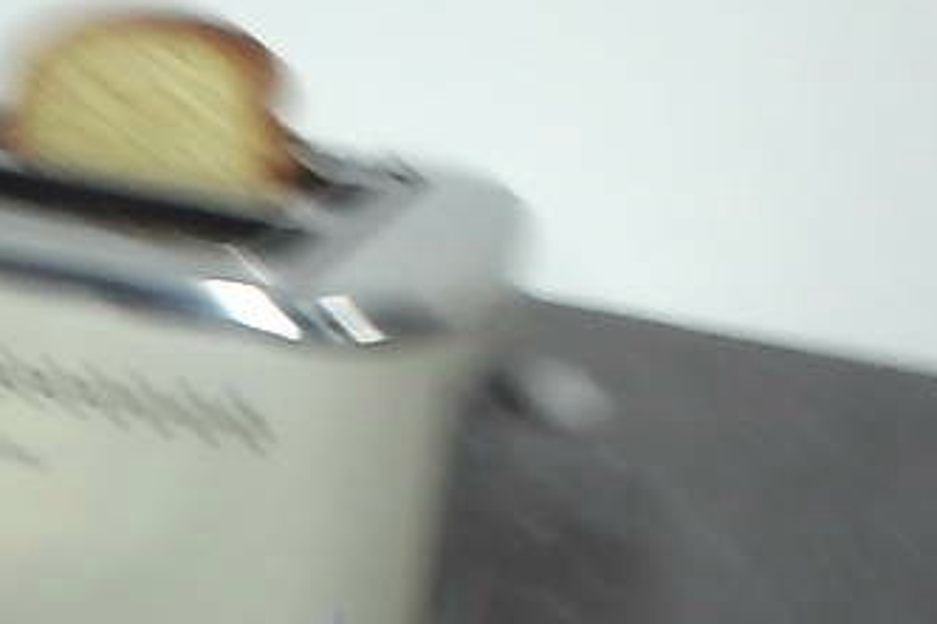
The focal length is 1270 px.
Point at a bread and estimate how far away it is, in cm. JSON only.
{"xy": [150, 97], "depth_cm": 36.6}
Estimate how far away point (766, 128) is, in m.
0.687
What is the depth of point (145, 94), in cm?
36.5
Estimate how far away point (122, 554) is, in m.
0.368
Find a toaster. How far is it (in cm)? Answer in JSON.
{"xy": [74, 444], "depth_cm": 35.2}
